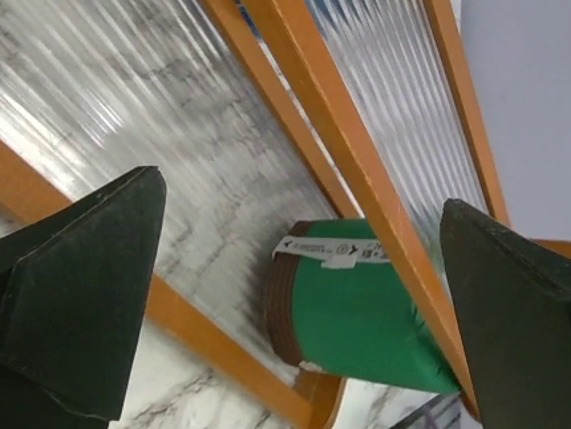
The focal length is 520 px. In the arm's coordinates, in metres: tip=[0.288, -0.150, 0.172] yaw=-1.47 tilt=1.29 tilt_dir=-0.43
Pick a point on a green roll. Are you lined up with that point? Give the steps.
Green roll: at (343, 315)
Spot straight below the gripper: (19, 208)
Offset right in the image ≈ 0.175 m
Offset up in the image ≈ -0.070 m
Image right, in the arm's axes = (cos(yaw), sin(yaw)) = (cos(-1.47), sin(-1.47)) = (0.101, -0.995)
Image up, in the arm's axes = (-sin(yaw), cos(yaw)) = (0.995, 0.101)
Move = offset right · image right + offset up · image up = 0.175 · (0.101, -0.995) + (-0.070) · (0.995, 0.101) = (-0.052, -0.181) m
Target = tip + move = (0.288, -0.150) + (-0.052, -0.181) = (0.236, -0.331) m
Length of the move = √((-0.052)² + (-0.181)²) = 0.188 m
Lined up (within 0.02 m)? 0.188 ≥ 0.02, so no
